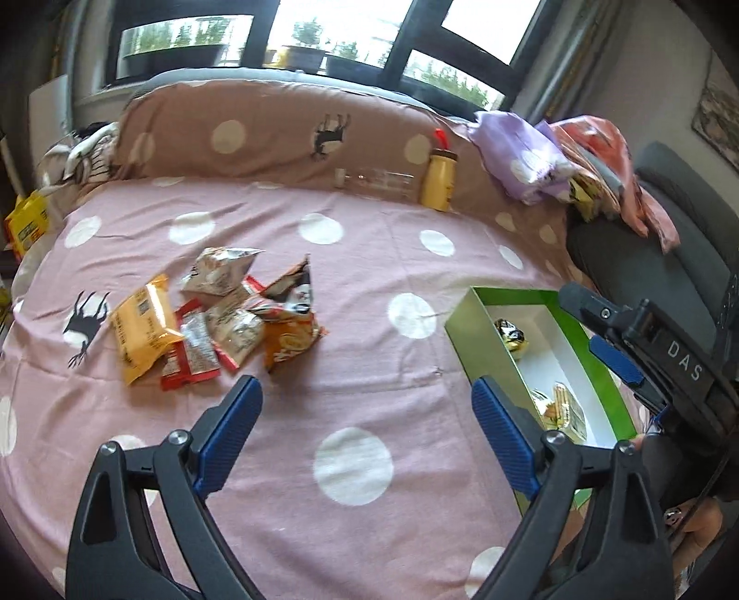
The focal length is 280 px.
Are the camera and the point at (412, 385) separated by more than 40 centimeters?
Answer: no
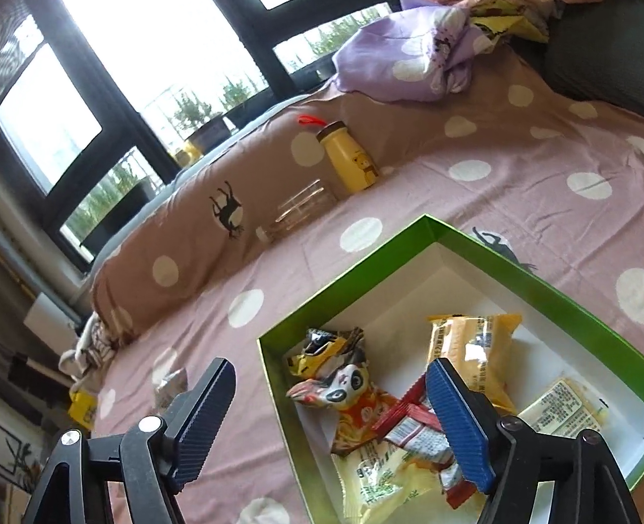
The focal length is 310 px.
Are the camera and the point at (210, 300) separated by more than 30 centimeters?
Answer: yes
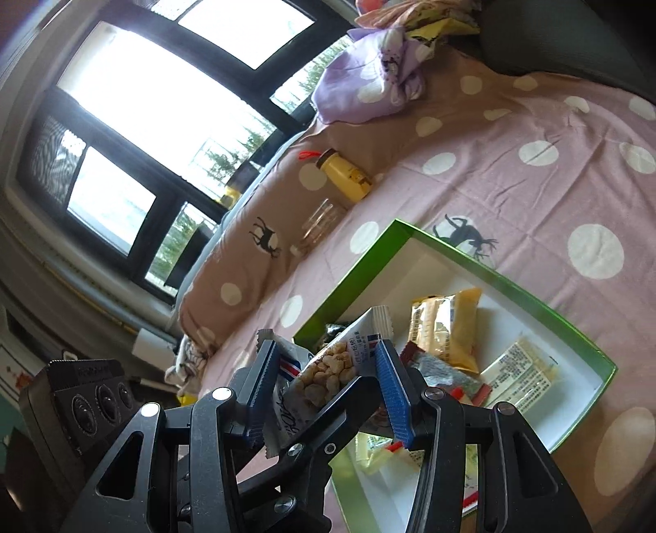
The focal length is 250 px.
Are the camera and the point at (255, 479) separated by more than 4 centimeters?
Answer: yes
